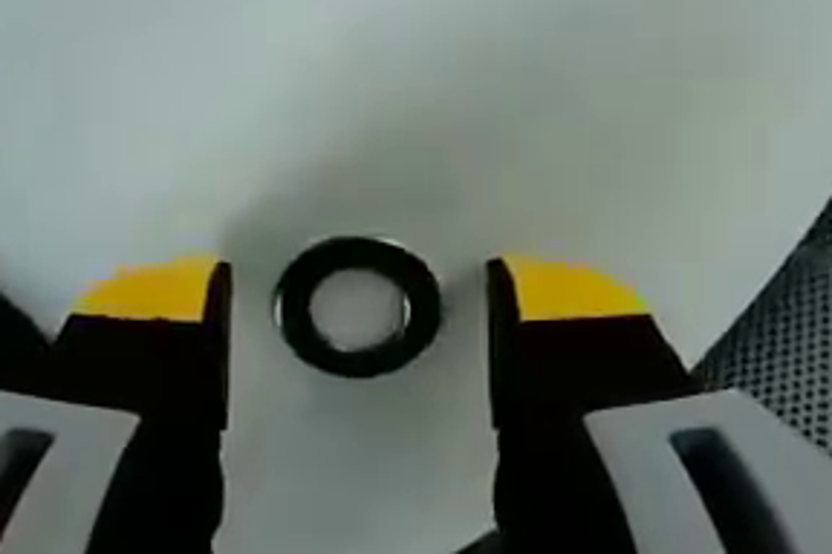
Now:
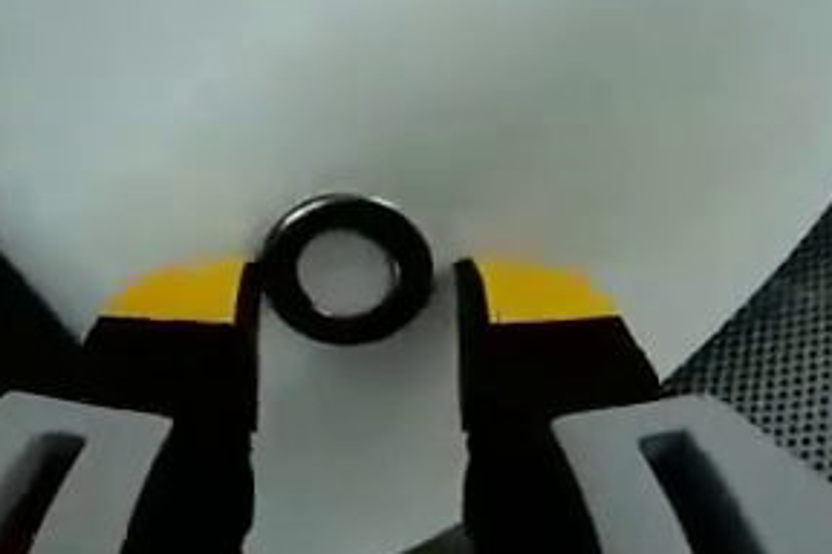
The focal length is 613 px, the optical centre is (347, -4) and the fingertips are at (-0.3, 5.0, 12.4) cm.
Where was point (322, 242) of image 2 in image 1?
[332, 282]
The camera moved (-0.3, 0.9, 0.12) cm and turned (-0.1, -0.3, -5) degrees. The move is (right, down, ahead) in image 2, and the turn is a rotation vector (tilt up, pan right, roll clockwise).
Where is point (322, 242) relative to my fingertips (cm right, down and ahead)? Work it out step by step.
In image 1: (332, 282)
Lens distortion: too large to triangulate
Estimated depth: about 12.6 cm
Right of the camera: about -0.6 cm
Down from the camera: about 5.4 cm
From the fingertips = (right, down, depth) - fingertips = (-0.6, 5.4, 12.6) - (-0.3, 5.0, 12.4) = (-0.3, 0.4, 0.2) cm
Between the fingers? yes
